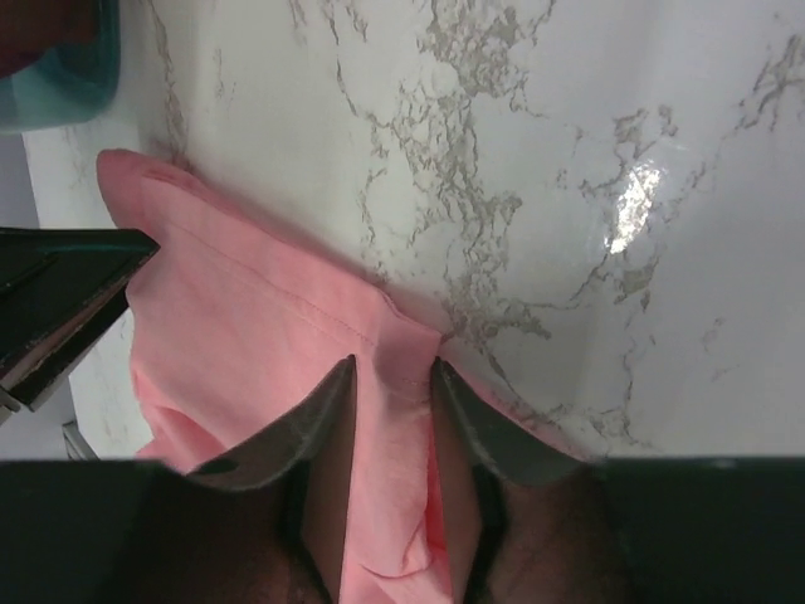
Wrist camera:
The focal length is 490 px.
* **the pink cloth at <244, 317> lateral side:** Left.
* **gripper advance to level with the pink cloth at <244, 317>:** 4.5cm.
